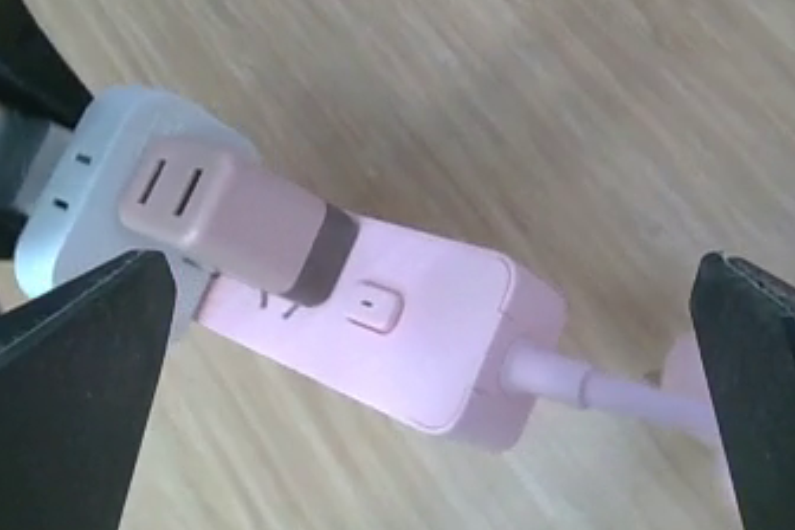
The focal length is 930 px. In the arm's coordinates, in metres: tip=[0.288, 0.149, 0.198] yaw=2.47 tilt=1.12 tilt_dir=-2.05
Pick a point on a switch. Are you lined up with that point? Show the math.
Switch: pixel (375, 308)
Going straight down, the gripper lands at: (544, 301)
Offset right in the image ~ -0.038 m
Offset up in the image ~ -0.002 m
Image right, in the arm's axes = (cos(yaw), sin(yaw)) = (cos(2.47), sin(2.47)) = (-0.783, 0.622)
Image up, in the arm's axes = (-sin(yaw), cos(yaw)) = (-0.622, -0.783)
Move = offset right * image right + offset up * image up = -0.038 * (-0.783, 0.622) + (-0.002) * (-0.622, -0.783) = (0.031, -0.022) m
Target = tip + move = (0.288, 0.149) + (0.031, -0.022) = (0.319, 0.127) m
Distance to move = sqrt(0.031**2 + (-0.022)**2) = 0.038 m
Lined up (within 0.02 m)? 0.038 >= 0.02, so no
